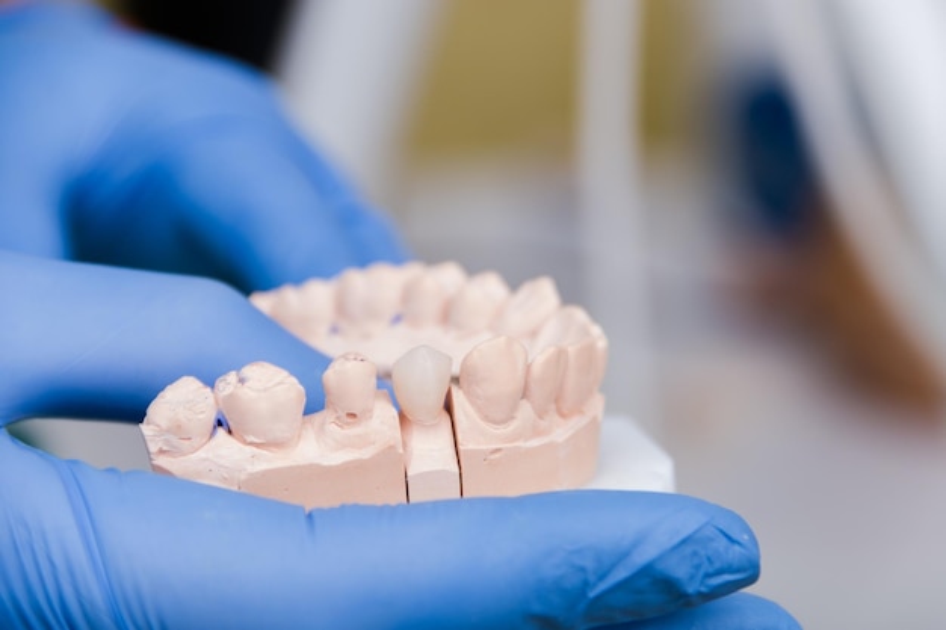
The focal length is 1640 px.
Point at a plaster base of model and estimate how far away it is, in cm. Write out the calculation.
Position in the image: (283, 440)
Opposite edges: (141, 425), (401, 446)
Size in the image = sqrt((401 - 141)^2 + (446 - 425)^2) = 261 px
Actual size ≈ 2.9 cm
Depth = focal length * actual size / size in the image = 1640 * 2.9 / 261 = 18.2 cm
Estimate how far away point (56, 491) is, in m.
0.180
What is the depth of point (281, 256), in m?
0.263
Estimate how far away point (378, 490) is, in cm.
18.8
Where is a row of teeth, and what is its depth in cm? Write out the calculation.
Position in the image: (355, 392)
Opposite edges: (142, 423), (600, 369)
Size in the image = sqrt((600 - 142)^2 + (423 - 369)^2) = 461 px
Actual size ≈ 5.2 cm
Depth = focal length * actual size / size in the image = 1640 * 5.2 / 461 = 18.5 cm
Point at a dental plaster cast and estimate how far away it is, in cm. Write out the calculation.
Position in the image: (442, 376)
Opposite edges: (142, 426), (605, 363)
Size in the image = sqrt((605 - 142)^2 + (426 - 363)^2) = 467 px
Actual size ≈ 5.4 cm
Depth = focal length * actual size / size in the image = 1640 * 5.4 / 467 = 19.0 cm
